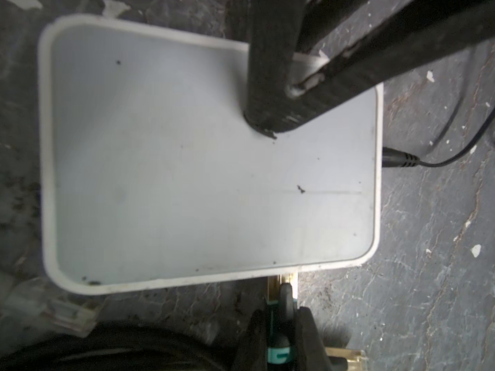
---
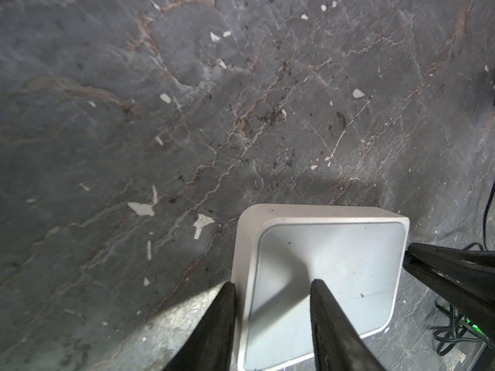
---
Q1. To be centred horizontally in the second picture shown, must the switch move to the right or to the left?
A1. Left

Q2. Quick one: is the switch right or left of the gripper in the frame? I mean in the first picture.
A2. Left

